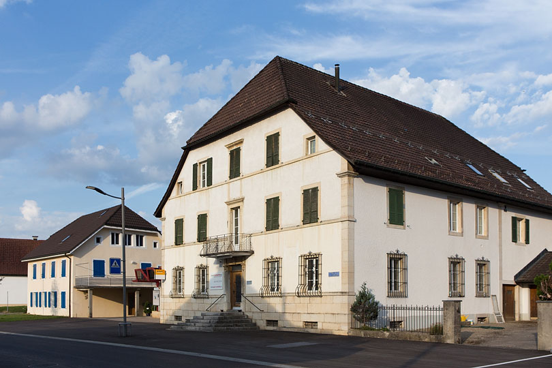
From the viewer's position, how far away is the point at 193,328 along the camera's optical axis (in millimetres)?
27391

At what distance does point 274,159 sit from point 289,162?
1.25 m

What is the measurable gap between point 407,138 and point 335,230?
8.39 m

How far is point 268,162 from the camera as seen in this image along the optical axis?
2866 cm

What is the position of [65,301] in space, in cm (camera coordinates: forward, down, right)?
(4806, 901, -1611)

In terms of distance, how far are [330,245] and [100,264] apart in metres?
29.9

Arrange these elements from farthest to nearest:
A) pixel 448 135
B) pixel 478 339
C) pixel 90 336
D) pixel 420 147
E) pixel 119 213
pixel 119 213
pixel 448 135
pixel 420 147
pixel 90 336
pixel 478 339

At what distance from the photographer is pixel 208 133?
33.1 metres

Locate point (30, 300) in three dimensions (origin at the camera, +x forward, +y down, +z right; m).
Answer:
(55.16, 10.28, -21.61)

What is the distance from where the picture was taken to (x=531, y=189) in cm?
3491

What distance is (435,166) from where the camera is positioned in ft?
91.7

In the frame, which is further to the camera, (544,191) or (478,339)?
(544,191)

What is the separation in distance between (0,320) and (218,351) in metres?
29.3

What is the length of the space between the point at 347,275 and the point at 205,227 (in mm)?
11213

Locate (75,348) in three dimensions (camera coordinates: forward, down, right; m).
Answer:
(19.14, 5.02, -6.13)

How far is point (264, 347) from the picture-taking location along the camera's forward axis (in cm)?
1920

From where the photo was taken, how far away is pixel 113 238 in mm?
50844

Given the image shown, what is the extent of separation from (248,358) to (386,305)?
32.6ft

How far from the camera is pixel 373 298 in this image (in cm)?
2373

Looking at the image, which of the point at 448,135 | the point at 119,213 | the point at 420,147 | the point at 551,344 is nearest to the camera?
the point at 551,344

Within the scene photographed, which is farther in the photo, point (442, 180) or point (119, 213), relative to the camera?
point (119, 213)

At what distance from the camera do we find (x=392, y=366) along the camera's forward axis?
13.9 m

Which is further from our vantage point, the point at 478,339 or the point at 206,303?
the point at 206,303
